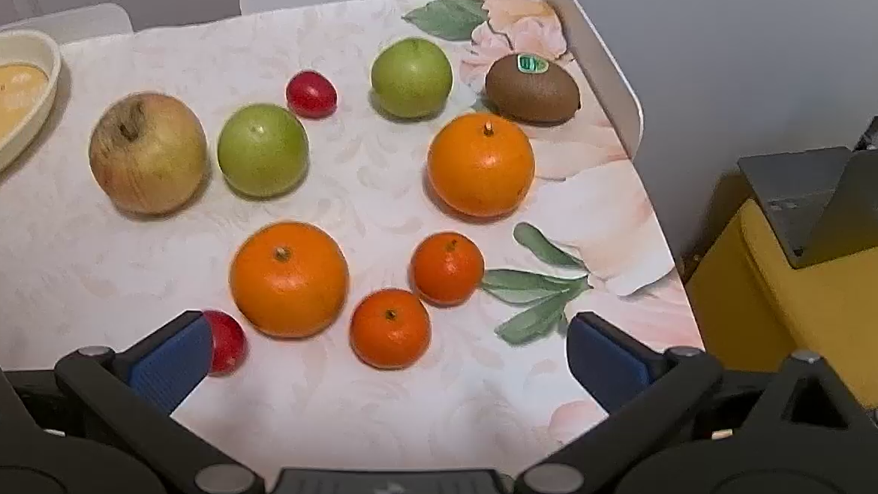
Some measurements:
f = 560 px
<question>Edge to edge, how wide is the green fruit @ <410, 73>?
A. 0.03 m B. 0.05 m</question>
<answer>B. 0.05 m</answer>
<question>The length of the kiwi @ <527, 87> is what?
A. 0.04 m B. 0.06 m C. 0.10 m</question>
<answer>B. 0.06 m</answer>
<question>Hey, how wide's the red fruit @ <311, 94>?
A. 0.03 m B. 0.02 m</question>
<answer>A. 0.03 m</answer>
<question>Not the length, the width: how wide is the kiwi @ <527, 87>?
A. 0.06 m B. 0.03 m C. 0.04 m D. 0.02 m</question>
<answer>C. 0.04 m</answer>
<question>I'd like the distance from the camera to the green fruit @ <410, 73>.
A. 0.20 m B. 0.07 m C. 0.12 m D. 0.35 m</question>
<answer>D. 0.35 m</answer>
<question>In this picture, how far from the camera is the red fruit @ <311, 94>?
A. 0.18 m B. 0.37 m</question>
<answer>B. 0.37 m</answer>
